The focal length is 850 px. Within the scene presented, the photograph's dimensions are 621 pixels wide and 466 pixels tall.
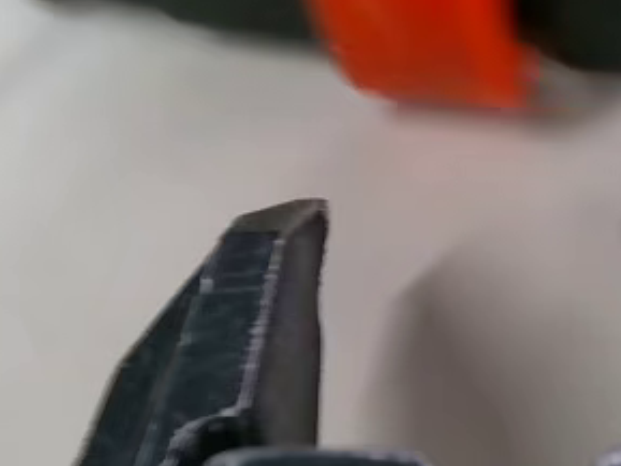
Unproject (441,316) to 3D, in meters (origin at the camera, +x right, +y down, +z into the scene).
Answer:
(0.019, 0.012, 0.118)

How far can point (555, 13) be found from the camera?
0.125 m

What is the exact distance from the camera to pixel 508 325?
0.114 meters

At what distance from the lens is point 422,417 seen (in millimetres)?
110

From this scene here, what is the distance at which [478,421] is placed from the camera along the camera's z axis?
4.19 inches

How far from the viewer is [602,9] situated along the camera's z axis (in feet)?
0.400

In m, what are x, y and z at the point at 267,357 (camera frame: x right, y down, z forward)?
(-0.003, 0.010, 0.069)

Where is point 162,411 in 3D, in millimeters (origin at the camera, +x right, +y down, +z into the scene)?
(-11, 13, 66)

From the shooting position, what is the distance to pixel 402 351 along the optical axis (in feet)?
0.382

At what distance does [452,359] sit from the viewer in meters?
0.113

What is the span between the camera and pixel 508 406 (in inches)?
4.18

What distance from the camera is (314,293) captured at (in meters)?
0.102
